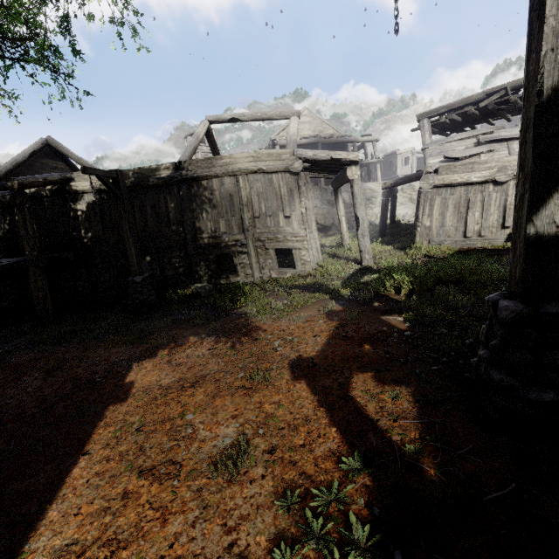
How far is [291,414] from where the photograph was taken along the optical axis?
358 centimetres

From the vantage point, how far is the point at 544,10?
2.24 meters

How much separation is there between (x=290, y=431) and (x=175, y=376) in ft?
8.73

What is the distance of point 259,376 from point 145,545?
232cm

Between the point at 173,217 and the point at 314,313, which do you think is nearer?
the point at 314,313

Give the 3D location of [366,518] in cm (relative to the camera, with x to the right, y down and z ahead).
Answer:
(69, 189, 221)

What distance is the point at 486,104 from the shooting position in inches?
490

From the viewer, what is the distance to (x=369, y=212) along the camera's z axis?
2802 centimetres

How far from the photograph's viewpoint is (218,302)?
875 centimetres

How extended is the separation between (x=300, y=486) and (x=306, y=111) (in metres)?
35.1

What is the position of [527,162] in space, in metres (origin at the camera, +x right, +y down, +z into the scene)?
(2.25, -1.07, 2.54)

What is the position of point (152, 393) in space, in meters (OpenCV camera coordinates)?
(-2.08, 1.87, 4.57)

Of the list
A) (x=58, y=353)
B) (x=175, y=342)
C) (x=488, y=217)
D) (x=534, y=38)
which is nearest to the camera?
(x=534, y=38)

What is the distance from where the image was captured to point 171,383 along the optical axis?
189 inches

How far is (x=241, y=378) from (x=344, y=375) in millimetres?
1660

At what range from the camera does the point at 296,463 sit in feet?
9.31

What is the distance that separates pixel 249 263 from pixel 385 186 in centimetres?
1004

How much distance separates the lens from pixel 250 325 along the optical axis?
272 inches

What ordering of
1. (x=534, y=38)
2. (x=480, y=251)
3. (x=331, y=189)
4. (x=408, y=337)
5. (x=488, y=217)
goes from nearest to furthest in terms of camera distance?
(x=534, y=38), (x=408, y=337), (x=480, y=251), (x=488, y=217), (x=331, y=189)

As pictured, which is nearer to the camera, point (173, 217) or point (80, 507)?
point (80, 507)

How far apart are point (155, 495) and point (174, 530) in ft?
1.64

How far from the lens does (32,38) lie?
2559mm

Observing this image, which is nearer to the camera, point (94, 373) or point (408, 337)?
point (408, 337)
